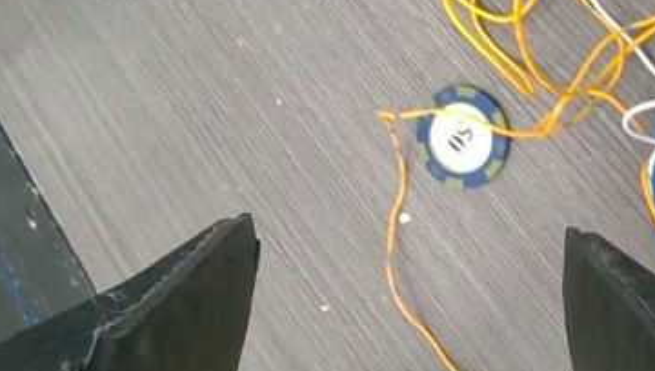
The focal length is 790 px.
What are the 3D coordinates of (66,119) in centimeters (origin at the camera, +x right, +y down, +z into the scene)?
(-14.3, -3.7, 45.4)

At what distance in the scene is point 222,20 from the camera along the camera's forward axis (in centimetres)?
37.4

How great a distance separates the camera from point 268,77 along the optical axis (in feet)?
1.19

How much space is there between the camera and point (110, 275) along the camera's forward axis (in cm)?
44.9

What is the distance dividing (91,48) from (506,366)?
0.27 m

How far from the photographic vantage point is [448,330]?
32.3 centimetres

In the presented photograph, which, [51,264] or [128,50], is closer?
[128,50]

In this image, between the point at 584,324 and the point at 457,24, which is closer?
the point at 584,324

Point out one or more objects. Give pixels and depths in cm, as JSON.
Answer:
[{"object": "blue-and-white chip", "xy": [461, 139], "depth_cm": 30.3}]

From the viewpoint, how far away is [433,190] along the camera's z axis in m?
0.32

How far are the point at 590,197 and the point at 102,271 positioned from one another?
0.928 feet

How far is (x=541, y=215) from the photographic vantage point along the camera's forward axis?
29.0 centimetres

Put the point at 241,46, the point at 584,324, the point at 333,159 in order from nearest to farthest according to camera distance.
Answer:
1. the point at 584,324
2. the point at 333,159
3. the point at 241,46

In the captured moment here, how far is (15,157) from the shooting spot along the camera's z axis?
1.599 ft

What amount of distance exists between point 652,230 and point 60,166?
329mm

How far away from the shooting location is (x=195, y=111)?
1.287ft

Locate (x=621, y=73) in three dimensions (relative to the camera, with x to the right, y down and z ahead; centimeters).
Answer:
(10.3, -3.9, 26.4)

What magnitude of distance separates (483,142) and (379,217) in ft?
0.20
